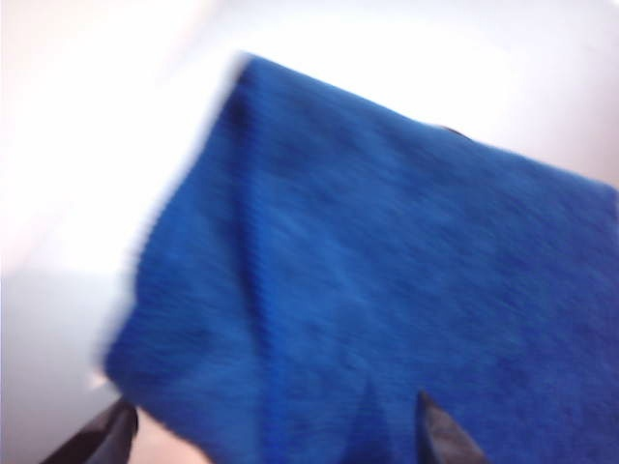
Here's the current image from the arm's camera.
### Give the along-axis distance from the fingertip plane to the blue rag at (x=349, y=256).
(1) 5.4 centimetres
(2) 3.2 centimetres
1

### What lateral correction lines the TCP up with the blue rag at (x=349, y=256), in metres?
Right 0.019 metres.

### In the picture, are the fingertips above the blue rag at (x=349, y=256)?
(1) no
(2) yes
1

